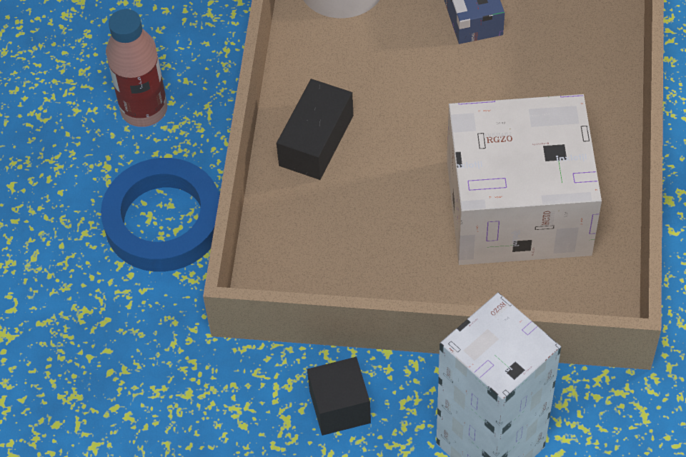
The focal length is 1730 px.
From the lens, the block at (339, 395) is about 5 feet away.
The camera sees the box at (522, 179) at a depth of 5 feet.
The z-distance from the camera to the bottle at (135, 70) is 5 feet.
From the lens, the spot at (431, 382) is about 5 feet away.
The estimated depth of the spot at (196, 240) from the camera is 5 feet.
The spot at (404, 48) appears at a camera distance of 6 feet.
